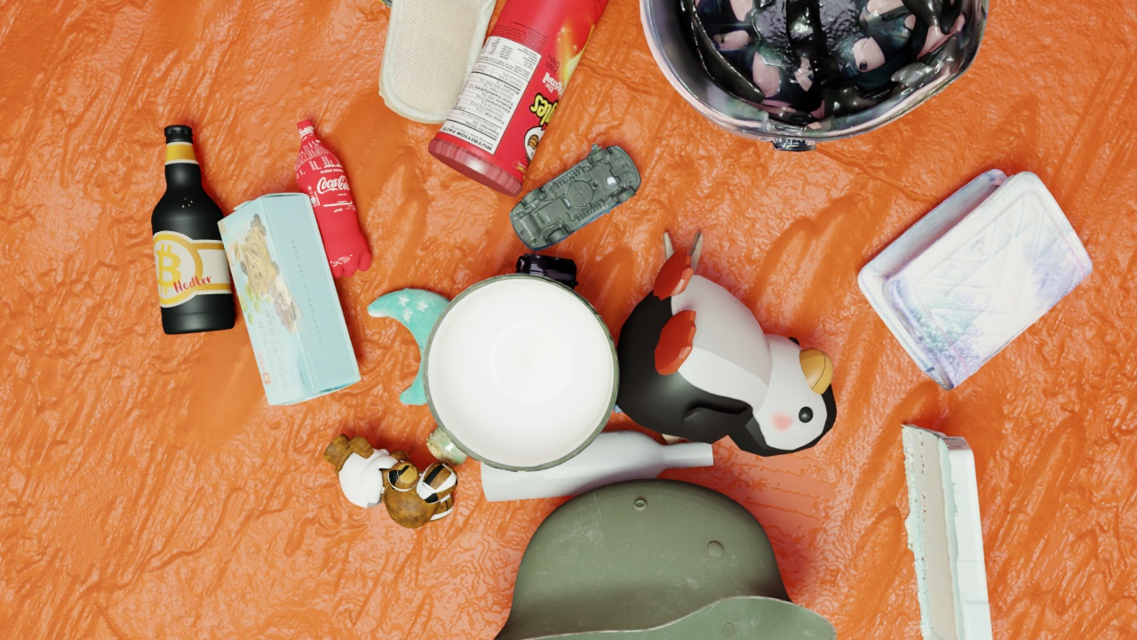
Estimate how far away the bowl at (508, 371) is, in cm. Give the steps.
Edge pixels: (422, 376), (619, 376)
Actual size ≈ 15.9 cm
Apparent size = 619 - 422 = 197 px
Focal length ≈ 820 px
Distance = focal length · actual size / apparent size = 820 · 15.9 / 197 = 66.2 cm
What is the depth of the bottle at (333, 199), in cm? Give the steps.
Edge pixels: (298, 121), (355, 272)
Actual size ≈ 14.2 cm
Apparent size = √((355 - 298)² + (272 - 121)²) = 161 px
Distance = focal length · actual size / apparent size = 820 · 14.2 / 161 = 72.3 cm
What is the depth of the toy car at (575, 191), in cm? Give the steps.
Edge pixels: (520, 238), (631, 158)
Actual size ≈ 12.0 cm
Apparent size = √((631 - 520)² + (238 - 158)²) = 137 px
Distance = focal length · actual size / apparent size = 820 · 12.0 / 137 = 71.8 cm
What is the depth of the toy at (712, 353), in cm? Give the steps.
Edge pixels: (635, 306), (818, 441)
Actual size ≈ 18.8 cm
Apparent size = √((818 - 635)² + (441 - 306)²) = 227 px
Distance = focal length · actual size / apparent size = 820 · 18.8 / 227 = 67.9 cm
